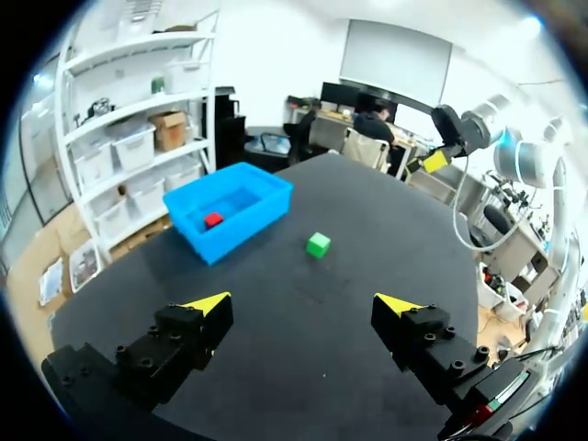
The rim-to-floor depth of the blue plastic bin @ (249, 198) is 6.9 centimetres.
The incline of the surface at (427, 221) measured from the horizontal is 0°.
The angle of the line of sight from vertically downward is 51°.
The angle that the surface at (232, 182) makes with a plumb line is 4°.
